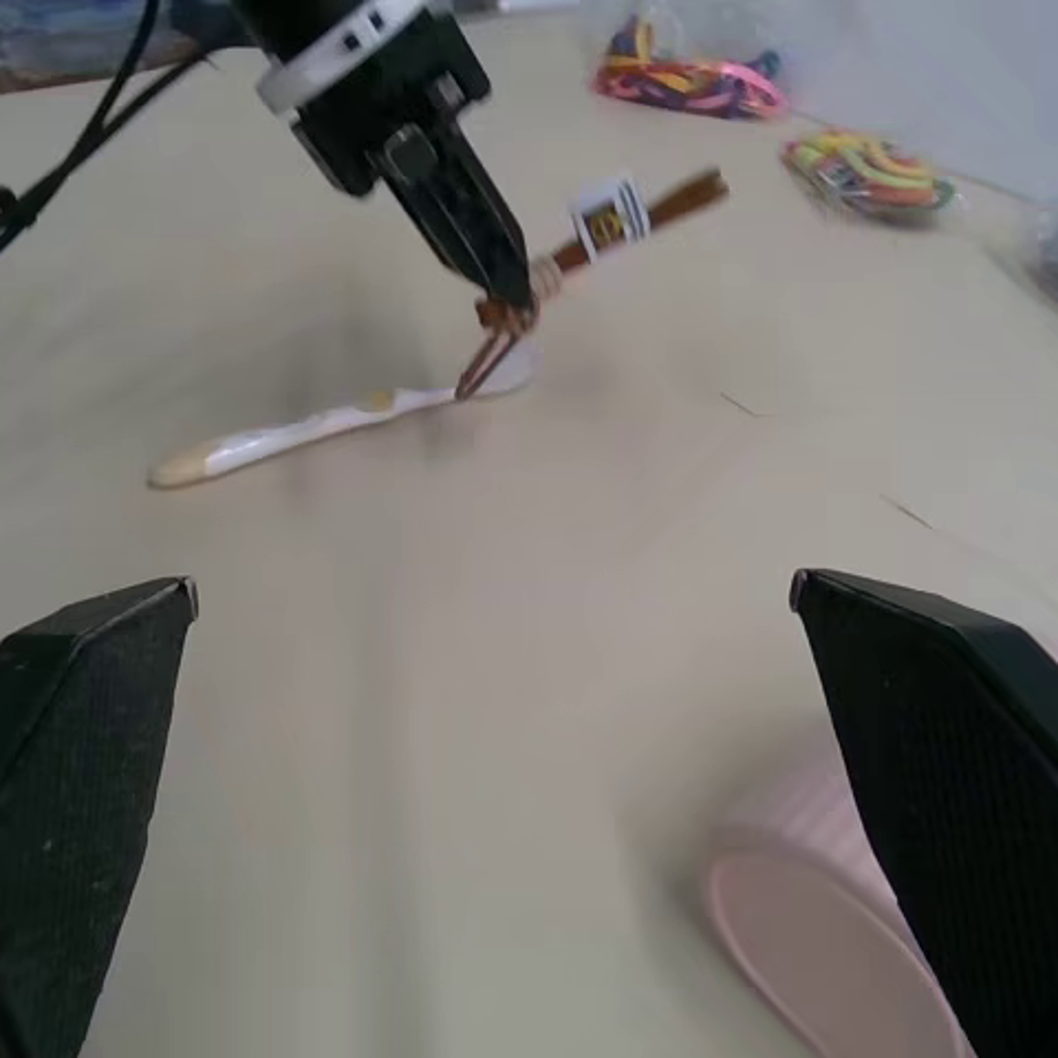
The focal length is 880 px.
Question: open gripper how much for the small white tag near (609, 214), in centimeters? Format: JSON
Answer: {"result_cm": 2.8}

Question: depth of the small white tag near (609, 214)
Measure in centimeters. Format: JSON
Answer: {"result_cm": 34.7}

